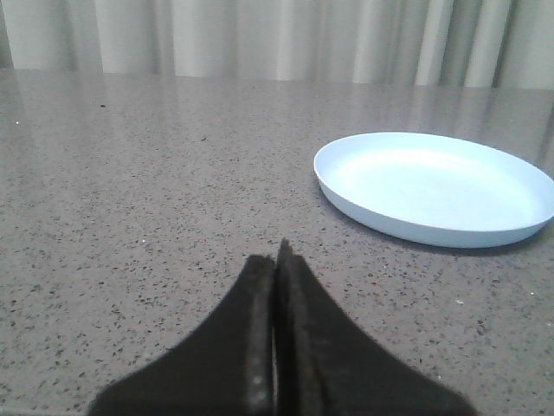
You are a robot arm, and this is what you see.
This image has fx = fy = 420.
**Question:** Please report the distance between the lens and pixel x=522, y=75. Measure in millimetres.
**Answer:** It's 744 millimetres away.

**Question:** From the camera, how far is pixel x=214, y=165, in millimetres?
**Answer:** 388 millimetres or so.

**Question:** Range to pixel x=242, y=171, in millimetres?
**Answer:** Somewhere near 378 millimetres.

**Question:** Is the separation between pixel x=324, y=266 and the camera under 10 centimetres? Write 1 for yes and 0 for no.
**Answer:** 0

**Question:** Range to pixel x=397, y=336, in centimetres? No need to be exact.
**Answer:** Roughly 21 centimetres.

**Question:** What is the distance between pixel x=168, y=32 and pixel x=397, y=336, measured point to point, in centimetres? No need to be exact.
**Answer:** 67 centimetres or so.

